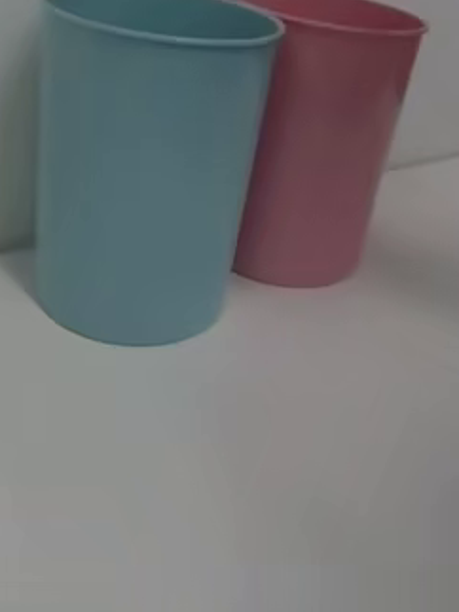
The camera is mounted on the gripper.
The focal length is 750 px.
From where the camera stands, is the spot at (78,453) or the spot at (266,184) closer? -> the spot at (78,453)
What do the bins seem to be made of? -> Smooth plastic or painted metal
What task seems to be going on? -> It may be sorting things into the two bins, though no items to sort are in view.
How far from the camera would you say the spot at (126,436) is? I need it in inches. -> 16.8 inches
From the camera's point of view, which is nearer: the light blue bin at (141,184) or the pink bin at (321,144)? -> the light blue bin
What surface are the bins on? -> A plain white surface
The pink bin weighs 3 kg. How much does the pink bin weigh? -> The pink bin weighs 3 kg.
